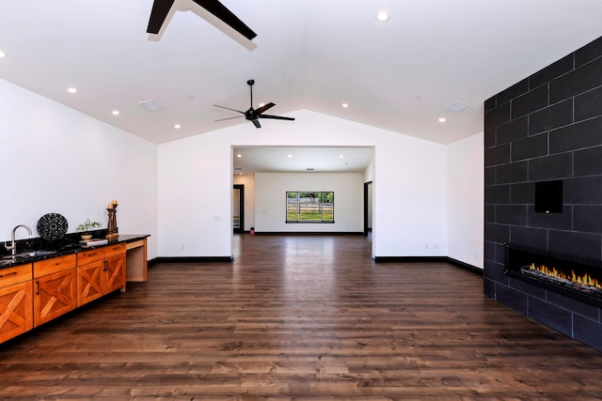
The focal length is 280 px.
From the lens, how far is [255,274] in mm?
5246

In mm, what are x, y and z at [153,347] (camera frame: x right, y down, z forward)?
(-1373, 1377, 2604)

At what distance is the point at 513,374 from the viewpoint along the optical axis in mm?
2203

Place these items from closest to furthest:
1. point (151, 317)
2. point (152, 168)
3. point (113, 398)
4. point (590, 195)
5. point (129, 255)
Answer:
point (113, 398) → point (590, 195) → point (151, 317) → point (129, 255) → point (152, 168)

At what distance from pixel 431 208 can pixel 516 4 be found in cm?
453

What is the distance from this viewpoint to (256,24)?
304 cm

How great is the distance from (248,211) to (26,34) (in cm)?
1023

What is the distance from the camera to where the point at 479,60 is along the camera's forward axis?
3184mm

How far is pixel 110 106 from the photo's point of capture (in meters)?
4.12

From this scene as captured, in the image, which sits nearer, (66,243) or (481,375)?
(481,375)

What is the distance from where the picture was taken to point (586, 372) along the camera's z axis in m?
2.22

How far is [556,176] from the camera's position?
298 cm

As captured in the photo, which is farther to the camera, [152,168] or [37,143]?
[152,168]

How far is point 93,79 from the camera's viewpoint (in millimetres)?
3352

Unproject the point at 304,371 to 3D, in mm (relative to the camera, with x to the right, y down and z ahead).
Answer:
(27, 1385, 2260)

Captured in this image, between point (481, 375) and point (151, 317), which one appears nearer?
point (481, 375)

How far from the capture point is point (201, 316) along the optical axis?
3305mm

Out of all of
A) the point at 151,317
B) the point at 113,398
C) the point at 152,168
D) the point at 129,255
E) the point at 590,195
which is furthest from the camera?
the point at 152,168

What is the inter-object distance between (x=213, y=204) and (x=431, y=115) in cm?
478

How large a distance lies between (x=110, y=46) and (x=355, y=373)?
151 inches

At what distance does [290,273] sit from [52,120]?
4233 mm

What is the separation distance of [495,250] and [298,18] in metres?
3.90

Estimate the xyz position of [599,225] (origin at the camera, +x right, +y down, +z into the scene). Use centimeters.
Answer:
(274, 23, 256)
